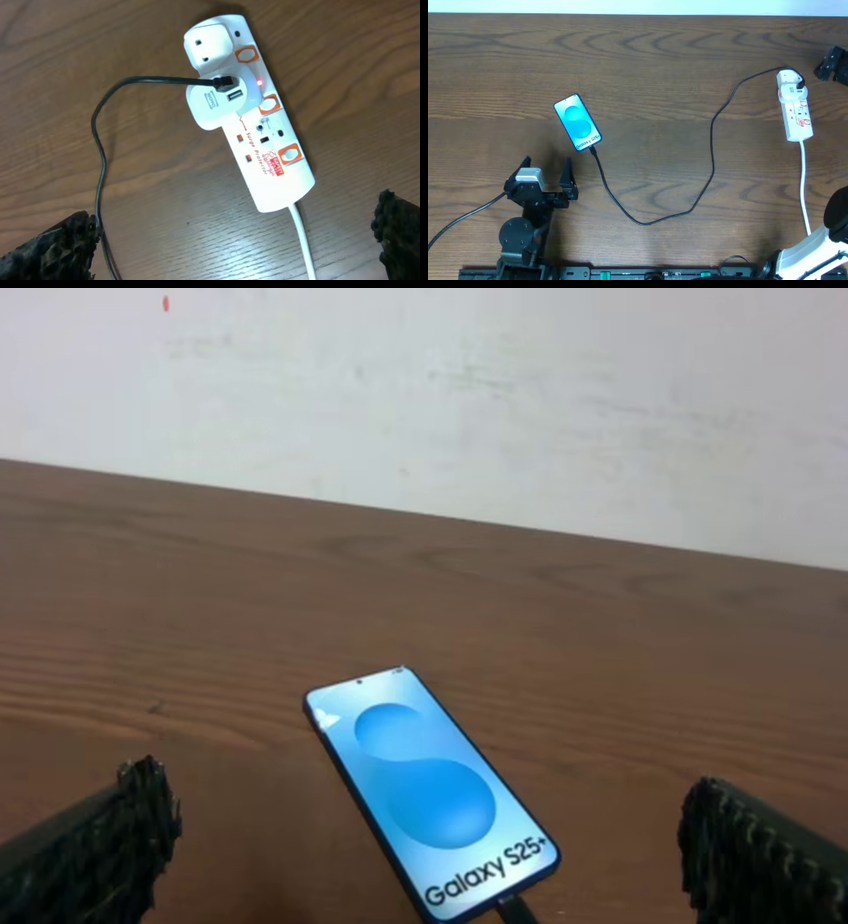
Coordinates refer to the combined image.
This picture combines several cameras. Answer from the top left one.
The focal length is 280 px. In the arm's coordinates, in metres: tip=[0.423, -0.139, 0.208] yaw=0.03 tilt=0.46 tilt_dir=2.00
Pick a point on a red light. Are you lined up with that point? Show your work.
Red light: pixel (260, 82)
Going straight down, the gripper lands at: (260, 156)
Error right in the picture ≈ -0.001 m
Error up in the picture ≈ 0.074 m
Picture right, in the arm's axes = (cos(yaw), sin(yaw)) = (cos(0.03), sin(0.03)) = (1.000, 0.030)
Picture up, in the arm's axes = (-sin(yaw), cos(yaw)) = (-0.030, 1.000)
Move = error right · picture right + error up · picture up = -0.001 · (1.000, 0.030) + 0.074 · (-0.030, 1.000) = (-0.003, 0.074) m
New position = tip + move = (0.423, -0.139) + (-0.003, 0.074) = (0.420, -0.065) m
Distance to move = √((-0.003)² + 0.074²) = 0.074 m
Lined up (within 0.02 m)? 0.074 ≥ 0.02, so no
